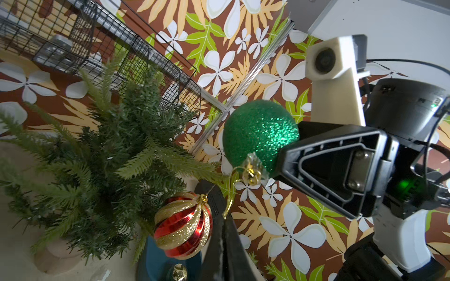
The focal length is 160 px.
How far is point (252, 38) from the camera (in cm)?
74.5
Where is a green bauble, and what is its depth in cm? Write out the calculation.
Position in the image: (257, 131)
Endpoints: (236, 166), (280, 105)
Apparent span = sqrt((280 - 236)^2 + (166 - 105)^2) = 75 px
True span: about 5.1 cm
Depth = focal length * true span / apparent span = 160 * 5.1 / 75 = 10.9 cm
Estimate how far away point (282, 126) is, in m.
0.101
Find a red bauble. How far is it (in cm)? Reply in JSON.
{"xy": [182, 224], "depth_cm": 18.5}
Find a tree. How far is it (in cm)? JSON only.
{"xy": [109, 150], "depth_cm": 18.1}
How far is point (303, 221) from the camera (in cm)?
68.9
